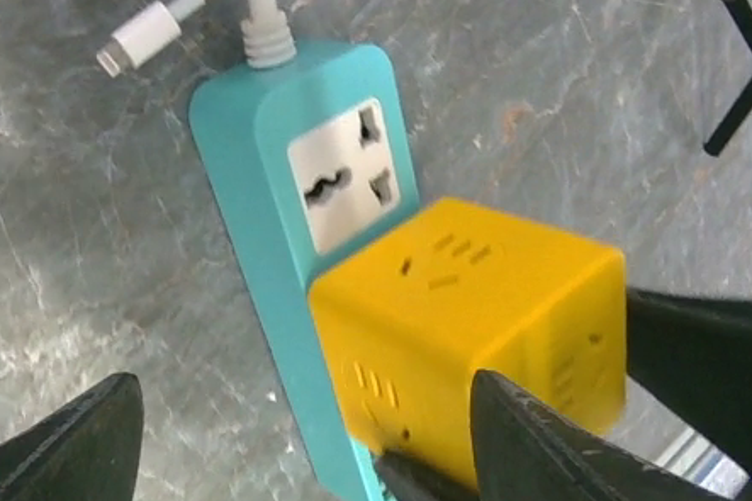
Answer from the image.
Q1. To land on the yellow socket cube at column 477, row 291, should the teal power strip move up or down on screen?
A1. down

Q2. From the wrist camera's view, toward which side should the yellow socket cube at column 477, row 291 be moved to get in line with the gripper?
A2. left

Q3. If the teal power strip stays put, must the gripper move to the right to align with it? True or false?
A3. false

